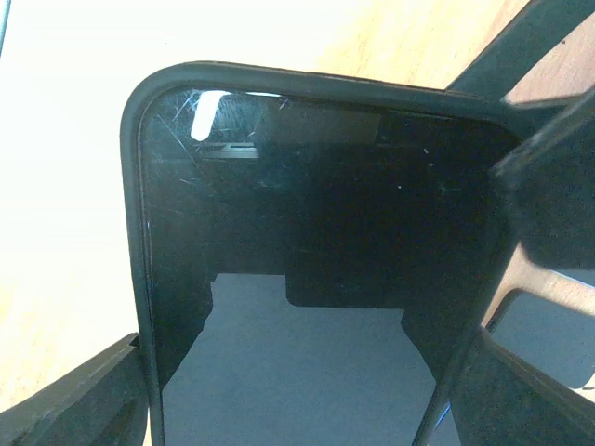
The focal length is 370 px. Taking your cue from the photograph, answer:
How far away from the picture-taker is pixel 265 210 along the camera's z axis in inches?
2.71

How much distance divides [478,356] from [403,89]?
0.185 ft

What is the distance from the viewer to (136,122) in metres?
0.061

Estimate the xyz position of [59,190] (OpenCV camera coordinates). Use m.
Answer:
(-0.118, -0.015, 0.181)

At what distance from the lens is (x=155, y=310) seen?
0.078 metres

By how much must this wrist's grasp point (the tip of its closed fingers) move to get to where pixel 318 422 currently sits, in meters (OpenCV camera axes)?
(0.006, 0.020, 0.002)

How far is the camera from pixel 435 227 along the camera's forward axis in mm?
70

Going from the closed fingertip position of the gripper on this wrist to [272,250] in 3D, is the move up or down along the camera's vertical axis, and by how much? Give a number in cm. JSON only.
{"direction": "up", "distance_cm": 2.8}

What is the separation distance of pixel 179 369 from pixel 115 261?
0.448 feet

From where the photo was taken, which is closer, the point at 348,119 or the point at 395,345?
the point at 348,119

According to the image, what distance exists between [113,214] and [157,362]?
0.131m

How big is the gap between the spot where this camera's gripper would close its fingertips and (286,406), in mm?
15

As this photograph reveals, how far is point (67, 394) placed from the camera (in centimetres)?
6.1

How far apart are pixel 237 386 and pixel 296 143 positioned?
6.4cm

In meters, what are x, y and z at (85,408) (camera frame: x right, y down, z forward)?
(-0.037, 0.033, 0.064)

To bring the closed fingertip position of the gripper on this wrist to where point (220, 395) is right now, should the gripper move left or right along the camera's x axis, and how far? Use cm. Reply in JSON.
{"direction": "left", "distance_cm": 2.0}

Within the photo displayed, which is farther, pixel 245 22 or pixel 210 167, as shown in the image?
pixel 245 22

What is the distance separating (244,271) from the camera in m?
0.075

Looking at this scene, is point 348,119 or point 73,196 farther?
point 73,196

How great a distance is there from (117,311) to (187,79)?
7.57 inches

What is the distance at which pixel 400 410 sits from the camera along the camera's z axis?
93mm

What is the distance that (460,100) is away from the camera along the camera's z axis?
0.060m

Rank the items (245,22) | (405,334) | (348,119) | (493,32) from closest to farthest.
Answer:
(348,119)
(405,334)
(245,22)
(493,32)

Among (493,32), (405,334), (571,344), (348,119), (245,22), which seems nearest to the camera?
(348,119)

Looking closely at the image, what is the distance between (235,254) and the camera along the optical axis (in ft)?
0.239

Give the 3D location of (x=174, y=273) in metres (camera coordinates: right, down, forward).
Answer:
(-0.025, 0.011, 0.074)

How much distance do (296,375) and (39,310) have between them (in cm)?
18.0
